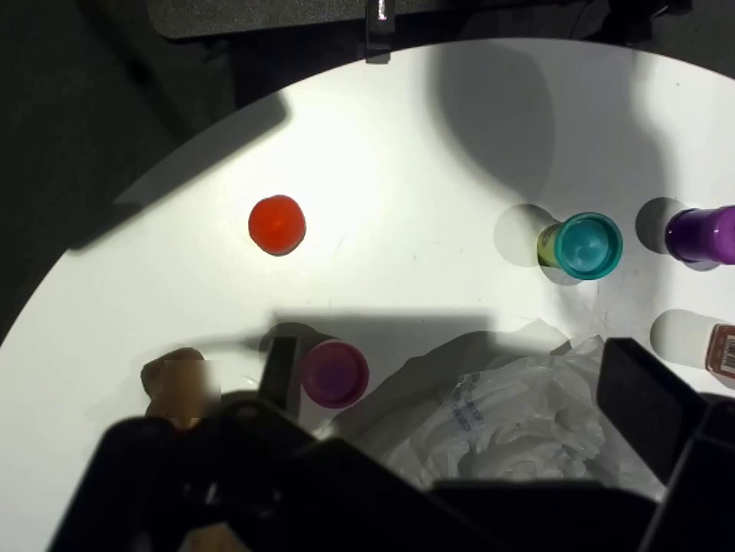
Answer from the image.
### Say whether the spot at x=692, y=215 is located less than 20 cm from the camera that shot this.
no

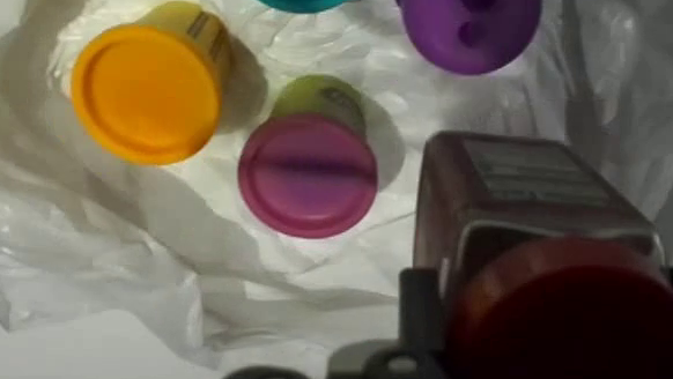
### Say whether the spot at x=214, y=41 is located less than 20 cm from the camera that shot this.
no

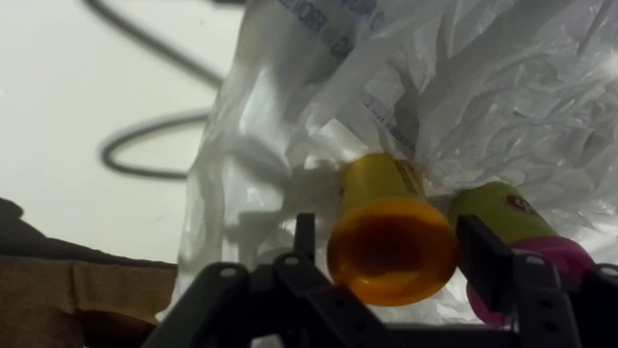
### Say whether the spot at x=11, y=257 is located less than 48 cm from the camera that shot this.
yes

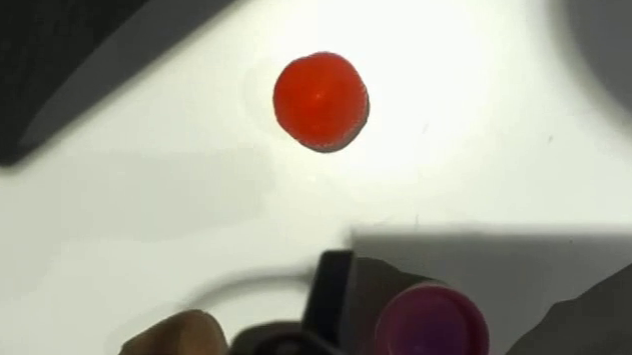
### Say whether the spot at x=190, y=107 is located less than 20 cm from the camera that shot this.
no

